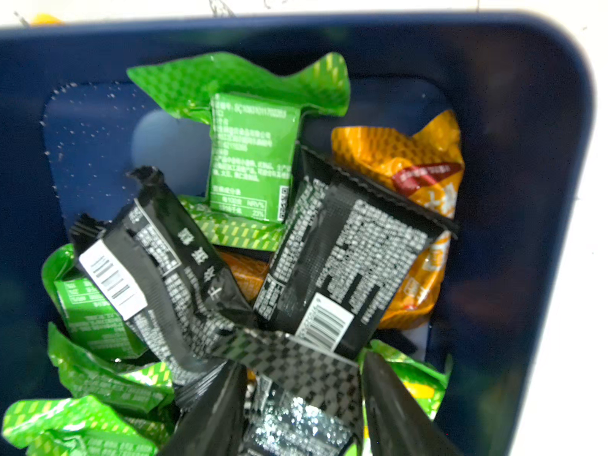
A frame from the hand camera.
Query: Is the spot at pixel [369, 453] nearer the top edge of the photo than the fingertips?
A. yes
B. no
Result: B
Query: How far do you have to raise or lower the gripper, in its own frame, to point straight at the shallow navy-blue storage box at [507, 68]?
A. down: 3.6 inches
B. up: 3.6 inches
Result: B
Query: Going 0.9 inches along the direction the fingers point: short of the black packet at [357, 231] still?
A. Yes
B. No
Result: B
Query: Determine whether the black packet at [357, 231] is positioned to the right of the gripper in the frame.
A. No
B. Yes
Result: B
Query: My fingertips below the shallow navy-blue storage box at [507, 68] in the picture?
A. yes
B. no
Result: A
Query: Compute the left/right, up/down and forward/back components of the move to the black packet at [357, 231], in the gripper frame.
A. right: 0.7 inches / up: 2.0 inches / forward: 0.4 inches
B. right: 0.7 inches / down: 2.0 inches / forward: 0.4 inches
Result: A
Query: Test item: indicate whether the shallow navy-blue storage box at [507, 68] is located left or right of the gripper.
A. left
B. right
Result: B
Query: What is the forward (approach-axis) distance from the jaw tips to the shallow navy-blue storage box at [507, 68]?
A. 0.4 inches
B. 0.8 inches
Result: A
